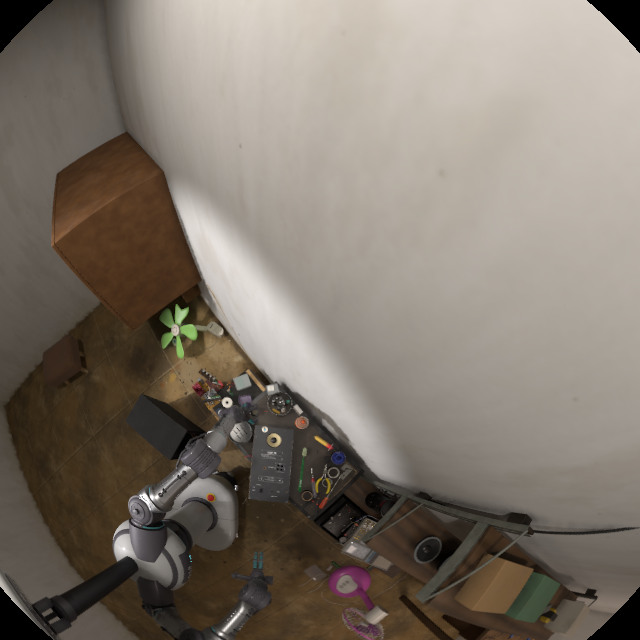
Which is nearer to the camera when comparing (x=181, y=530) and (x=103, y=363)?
(x=181, y=530)

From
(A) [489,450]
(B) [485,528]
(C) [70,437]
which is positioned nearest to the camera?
(A) [489,450]

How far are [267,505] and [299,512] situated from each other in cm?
18.3

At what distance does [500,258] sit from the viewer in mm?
126

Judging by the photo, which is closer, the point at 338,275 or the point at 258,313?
the point at 338,275

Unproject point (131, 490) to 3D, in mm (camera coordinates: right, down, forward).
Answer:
(-1147, 1037, 966)

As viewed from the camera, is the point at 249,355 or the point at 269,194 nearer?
the point at 269,194

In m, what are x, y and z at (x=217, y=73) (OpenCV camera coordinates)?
(-0.122, -0.293, 0.177)

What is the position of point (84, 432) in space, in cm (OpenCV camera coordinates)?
(-158.6, 75.8, 103.3)

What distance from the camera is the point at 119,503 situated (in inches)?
35.37

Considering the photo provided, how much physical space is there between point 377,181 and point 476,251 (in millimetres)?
86

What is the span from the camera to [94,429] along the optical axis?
3.498ft

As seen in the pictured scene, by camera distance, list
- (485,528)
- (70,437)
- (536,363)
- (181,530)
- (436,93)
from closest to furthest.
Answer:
(436,93) → (536,363) → (485,528) → (181,530) → (70,437)

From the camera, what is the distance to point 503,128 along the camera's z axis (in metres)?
0.08

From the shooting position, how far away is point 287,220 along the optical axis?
0.28 m

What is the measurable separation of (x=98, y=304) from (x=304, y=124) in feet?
6.99

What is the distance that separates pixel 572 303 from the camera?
0.10 metres

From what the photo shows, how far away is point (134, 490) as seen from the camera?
973mm

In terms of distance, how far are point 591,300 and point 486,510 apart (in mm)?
522

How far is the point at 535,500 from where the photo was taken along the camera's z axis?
20.1 centimetres

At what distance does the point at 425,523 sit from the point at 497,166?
2.921ft

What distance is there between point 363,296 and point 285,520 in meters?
1.43

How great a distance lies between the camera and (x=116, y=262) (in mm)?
662
